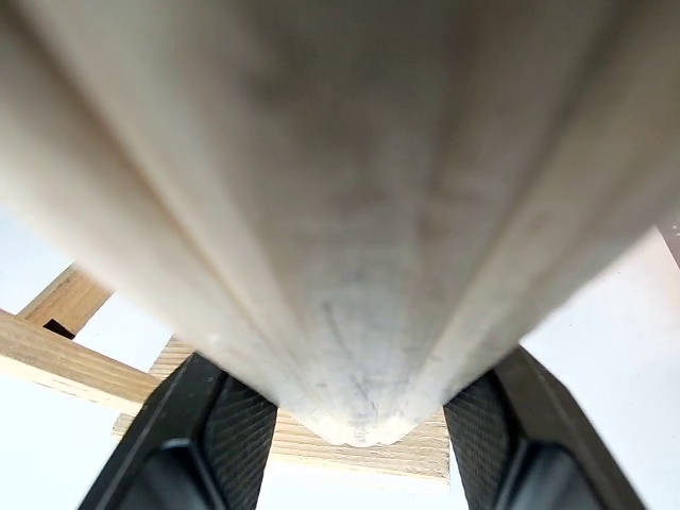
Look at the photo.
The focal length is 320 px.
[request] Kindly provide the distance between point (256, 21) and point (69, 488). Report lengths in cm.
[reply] 32.5 centimeters.
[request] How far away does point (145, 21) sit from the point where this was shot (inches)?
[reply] 1.2 inches.
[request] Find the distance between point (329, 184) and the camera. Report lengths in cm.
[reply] 3.9 centimeters.
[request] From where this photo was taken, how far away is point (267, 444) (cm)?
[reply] 7.8 centimeters.
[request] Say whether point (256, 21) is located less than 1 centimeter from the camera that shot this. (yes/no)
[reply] No.
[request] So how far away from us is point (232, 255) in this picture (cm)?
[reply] 4.6 centimeters.
